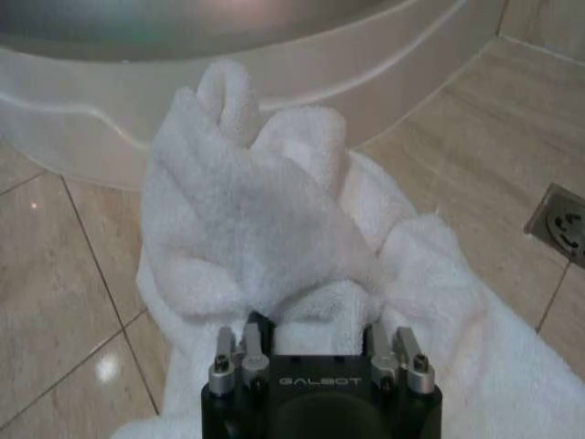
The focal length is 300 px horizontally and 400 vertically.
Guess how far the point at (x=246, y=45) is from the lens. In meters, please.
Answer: 0.348 meters
